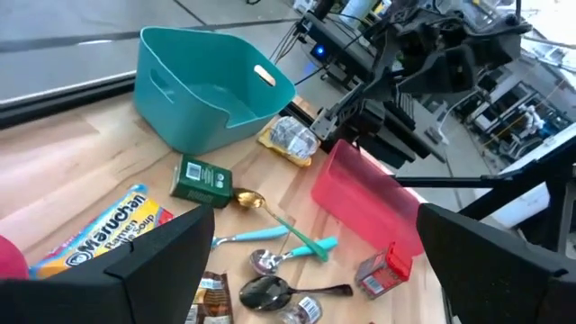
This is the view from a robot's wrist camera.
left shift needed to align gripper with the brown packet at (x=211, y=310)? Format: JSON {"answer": true}
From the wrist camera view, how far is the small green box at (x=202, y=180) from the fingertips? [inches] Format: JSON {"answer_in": 13.0}
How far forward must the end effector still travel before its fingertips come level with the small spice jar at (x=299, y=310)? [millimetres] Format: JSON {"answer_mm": 175}
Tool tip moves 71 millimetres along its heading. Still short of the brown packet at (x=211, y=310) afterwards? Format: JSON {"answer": true}
